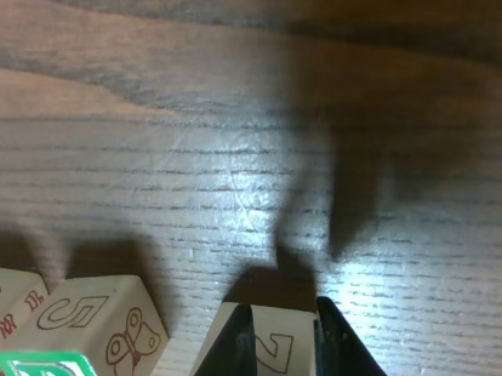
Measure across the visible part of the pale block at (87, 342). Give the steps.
Real size ≈ 4.3 cm
Endpoints: (10, 342), (166, 342)
Apparent size = 166 - 10 = 156 px
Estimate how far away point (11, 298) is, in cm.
12.2
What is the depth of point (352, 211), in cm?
9.8
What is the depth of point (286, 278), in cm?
11.1
